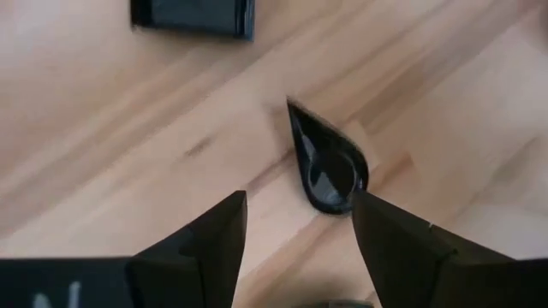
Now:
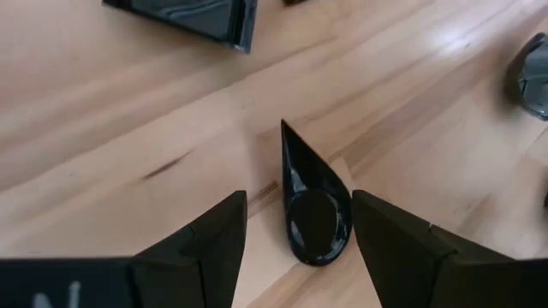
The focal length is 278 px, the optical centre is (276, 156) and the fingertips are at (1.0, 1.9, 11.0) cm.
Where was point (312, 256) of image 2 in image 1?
[331, 207]
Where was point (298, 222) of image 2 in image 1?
[314, 181]
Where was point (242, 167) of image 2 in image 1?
[266, 136]
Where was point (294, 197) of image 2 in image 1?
[308, 162]
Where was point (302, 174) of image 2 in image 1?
[314, 141]
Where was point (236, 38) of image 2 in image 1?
[240, 30]
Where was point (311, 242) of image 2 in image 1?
[329, 196]
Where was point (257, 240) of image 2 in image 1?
[280, 197]
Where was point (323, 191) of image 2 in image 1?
[337, 151]
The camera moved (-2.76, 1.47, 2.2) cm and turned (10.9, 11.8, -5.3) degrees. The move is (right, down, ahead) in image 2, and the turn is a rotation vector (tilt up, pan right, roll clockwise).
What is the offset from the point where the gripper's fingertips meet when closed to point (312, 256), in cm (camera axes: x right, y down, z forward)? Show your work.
In image 1: (331, 207)
Lens distortion: small
With the camera's turn undone = (331, 207) rotated by (-10.9, -11.8, 5.3) degrees = (267, 265)
Shift in x = 267 − 312 = -45 px
Pixels from centre = 267 − 276 = -9 px
Depth = (focal length × move right − pixels from centre × move ahead) ÷ shift = (278 × (-2.76) − (-9) × 2.2) ÷ (-45) = (-767.28 − (-19.8)) ÷ (-45) = -747.48 ÷ (-45) = 16.6 cm
Right of the camera = (x − centre x) × depth ÷ focal length = (312 − 276) × 16.6 ÷ 278 = 2.1 cm
Down from the camera = (y − centre y) × depth ÷ focal length = (256 − 156) × 16.6 ÷ 278 = 6.0 cm
Offset = (right, down, depth) − fingertips = (2.1, 6.0, 16.6) − (1.0, 1.9, 11.0) = (1.1, 4.1, 5.6) cm
Is that point where the fingertips would close? no
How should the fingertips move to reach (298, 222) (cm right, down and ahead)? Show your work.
In image 1: (314, 181)
Lens distortion: small
With the camera's turn undone = (314, 181) rotated by (-10.9, -11.8, 5.3) degrees = (252, 237)
Shift in x = 252 − 298 = -46 px
Pixels from centre = 252 − 276 = -24 px
Depth = (focal length × move right − pixels from centre × move ahead) ÷ shift = (278 × (-2.76) − (-24) × 2.2) ÷ (-46) = (-767.28 − (-52.8)) ÷ (-46) = -714.48 ÷ (-46) = 15.5 cm
Right of the camera = (x − centre x) × depth ÷ focal length = (298 − 276) × 15.5 ÷ 278 = 1.2 cm
Down from the camera = (y − centre y) × depth ÷ focal length = (222 − 156) × 15.5 ÷ 278 = 3.7 cm
Offset = (right, down, depth) − fingertips = (1.2, 3.7, 15.5) − (1.0, 1.9, 11.0) = (0.2, 1.8, 4.5) cm
Is that point where the fingertips would close? no
